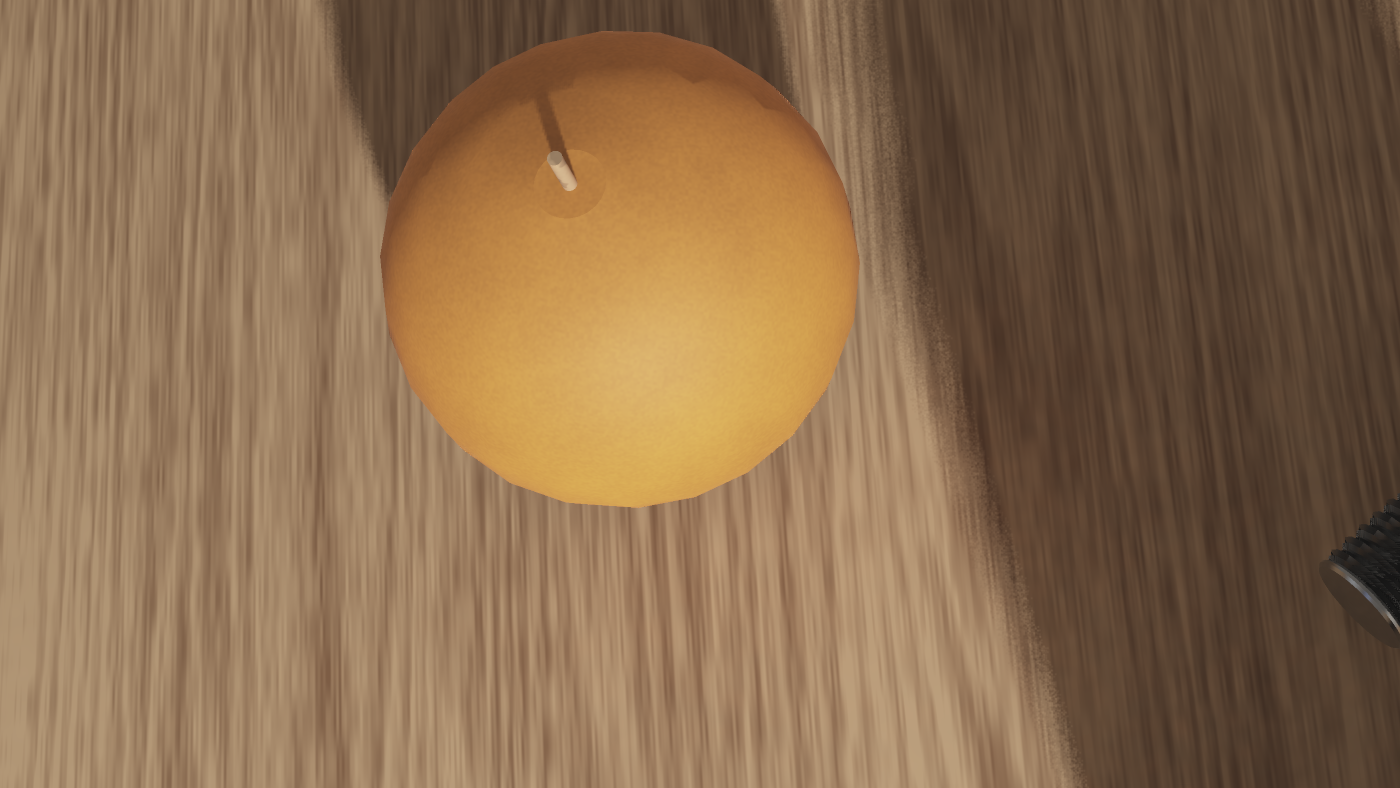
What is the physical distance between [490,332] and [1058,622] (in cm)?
11.7

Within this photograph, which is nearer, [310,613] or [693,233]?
[693,233]

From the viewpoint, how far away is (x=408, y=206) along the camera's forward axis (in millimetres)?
391

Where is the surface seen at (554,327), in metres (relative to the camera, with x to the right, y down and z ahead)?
(-0.023, -0.011, 0.372)

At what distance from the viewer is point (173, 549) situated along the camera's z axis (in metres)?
0.451

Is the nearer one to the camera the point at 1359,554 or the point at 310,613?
the point at 1359,554

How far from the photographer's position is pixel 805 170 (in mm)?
388

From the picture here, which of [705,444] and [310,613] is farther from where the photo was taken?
[310,613]

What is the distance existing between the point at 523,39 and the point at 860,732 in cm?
15.8

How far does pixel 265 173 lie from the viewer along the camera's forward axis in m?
0.474

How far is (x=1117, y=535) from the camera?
1.373 feet

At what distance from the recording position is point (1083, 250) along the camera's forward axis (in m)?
0.437

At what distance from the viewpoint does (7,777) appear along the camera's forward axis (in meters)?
0.443

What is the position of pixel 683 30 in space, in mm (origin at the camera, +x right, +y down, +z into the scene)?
(-3, -73, 466)

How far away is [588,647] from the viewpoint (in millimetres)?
430

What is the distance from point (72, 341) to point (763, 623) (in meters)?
0.155

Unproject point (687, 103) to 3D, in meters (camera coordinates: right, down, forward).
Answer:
(-0.002, -0.048, 0.381)

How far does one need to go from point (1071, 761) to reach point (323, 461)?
0.505ft

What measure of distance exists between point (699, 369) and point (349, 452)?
4.05 inches

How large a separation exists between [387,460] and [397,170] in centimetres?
6.1

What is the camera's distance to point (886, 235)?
445 millimetres
